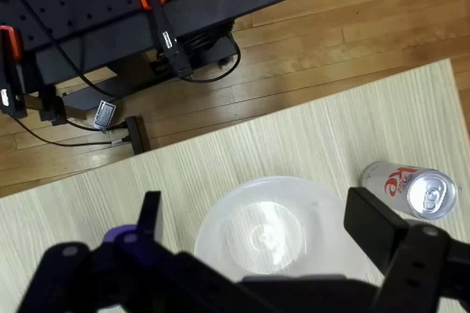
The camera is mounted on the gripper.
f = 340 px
At what distance from the camera does the white-and-red Coke can appear? Tell me briefly.
Looks like 37 cm.
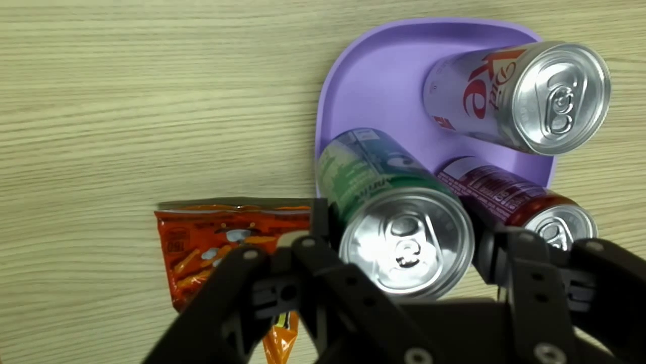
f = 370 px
At what distance from the camera does the orange snack bag at x=205, y=229 appear? Tell me briefly.
Looks like 26 cm.
